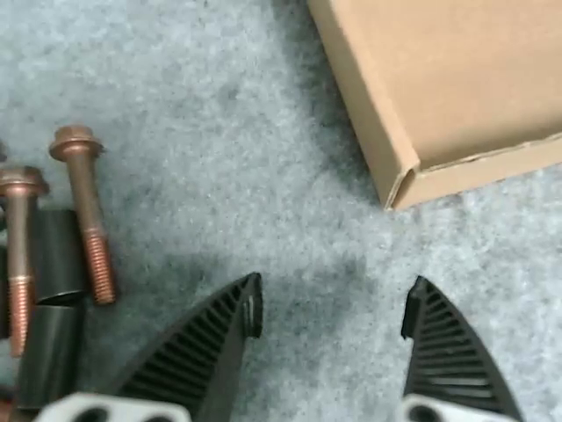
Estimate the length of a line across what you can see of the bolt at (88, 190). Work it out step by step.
True span ≈ 5.9 cm
Endpoints: (68, 126), (113, 269)
Apparent span = sqrt((113 - 68)^2 + (269 - 126)^2) = 150 px
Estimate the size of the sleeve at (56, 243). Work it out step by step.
True span ≈ 3.3 cm
Endpoints: (51, 210), (64, 296)
Apparent span = sqrt((64 - 51)^2 + (296 - 210)^2) = 87 px
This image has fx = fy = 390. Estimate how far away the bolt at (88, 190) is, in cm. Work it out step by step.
Distance from the camera = focal length * true span / apparent span = 390 * 5.9 / 150 = 15.3 cm
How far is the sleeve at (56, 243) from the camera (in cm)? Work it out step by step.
Distance from the camera = focal length * true span / apparent span = 390 * 3.3 / 87 = 14.8 cm
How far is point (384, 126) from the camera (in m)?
0.115
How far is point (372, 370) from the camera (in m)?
0.134
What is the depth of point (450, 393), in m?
0.079
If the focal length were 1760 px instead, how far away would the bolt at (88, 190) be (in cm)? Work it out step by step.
Distance from the camera = focal length * true span / apparent span = 1760 * 5.9 / 150 = 69.2 cm
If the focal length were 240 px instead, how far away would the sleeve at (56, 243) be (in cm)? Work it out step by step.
Distance from the camera = focal length * true span / apparent span = 240 * 3.3 / 87 = 9.1 cm
